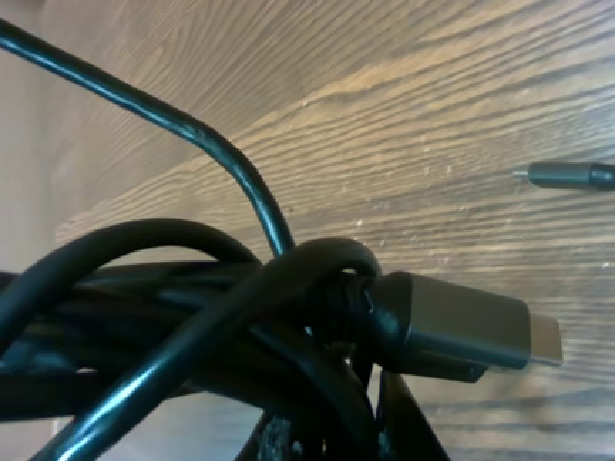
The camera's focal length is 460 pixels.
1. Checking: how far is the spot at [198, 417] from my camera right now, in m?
0.427 m
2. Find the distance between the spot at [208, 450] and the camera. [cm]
41.5 cm
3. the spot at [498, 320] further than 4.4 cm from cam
yes
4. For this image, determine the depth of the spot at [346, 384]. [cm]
8.1 cm
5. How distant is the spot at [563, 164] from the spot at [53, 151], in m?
0.810 m
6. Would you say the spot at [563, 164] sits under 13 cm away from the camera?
no
